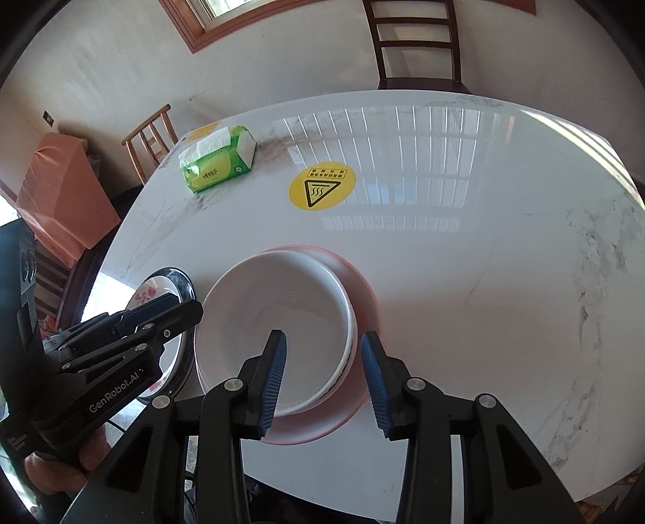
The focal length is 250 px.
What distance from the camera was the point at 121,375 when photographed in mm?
76

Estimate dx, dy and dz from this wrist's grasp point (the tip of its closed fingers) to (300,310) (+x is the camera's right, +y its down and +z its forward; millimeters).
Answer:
(-14, -13, 30)

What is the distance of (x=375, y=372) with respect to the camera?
8.9cm

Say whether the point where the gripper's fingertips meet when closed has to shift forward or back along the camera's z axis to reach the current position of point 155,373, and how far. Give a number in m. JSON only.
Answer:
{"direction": "back", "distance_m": 0.036}

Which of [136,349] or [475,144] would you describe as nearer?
[136,349]

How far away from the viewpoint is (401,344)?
217 millimetres

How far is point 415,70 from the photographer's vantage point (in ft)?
2.346

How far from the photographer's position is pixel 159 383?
23.4cm

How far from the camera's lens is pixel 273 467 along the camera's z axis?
0.193m

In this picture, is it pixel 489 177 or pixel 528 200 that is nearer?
pixel 528 200

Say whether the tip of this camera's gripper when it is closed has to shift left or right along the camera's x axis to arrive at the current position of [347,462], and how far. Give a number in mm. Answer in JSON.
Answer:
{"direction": "right", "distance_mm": 23}

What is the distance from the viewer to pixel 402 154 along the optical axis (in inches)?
12.66

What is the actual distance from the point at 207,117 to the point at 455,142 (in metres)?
1.354

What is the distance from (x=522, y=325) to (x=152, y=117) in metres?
1.649

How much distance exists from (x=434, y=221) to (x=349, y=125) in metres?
0.257

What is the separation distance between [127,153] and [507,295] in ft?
7.637

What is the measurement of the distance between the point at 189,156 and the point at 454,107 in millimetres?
519

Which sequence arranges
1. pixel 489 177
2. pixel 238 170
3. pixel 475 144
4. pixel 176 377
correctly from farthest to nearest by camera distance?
1. pixel 238 170
2. pixel 475 144
3. pixel 489 177
4. pixel 176 377

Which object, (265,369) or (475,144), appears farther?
(475,144)

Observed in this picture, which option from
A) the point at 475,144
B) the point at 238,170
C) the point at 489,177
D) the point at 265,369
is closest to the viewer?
the point at 265,369

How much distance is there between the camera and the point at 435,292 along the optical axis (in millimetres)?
227

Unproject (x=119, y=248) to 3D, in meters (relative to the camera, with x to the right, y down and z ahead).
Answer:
(-0.514, -0.065, 0.475)

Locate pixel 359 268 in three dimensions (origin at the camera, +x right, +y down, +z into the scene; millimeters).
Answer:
(41, -6, 263)

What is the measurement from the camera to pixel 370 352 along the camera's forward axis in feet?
0.326

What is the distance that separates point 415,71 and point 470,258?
0.989m

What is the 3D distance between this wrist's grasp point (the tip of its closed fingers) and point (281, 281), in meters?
0.056

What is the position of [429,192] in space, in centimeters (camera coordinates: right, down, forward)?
(13.7, -10.2, 27.9)
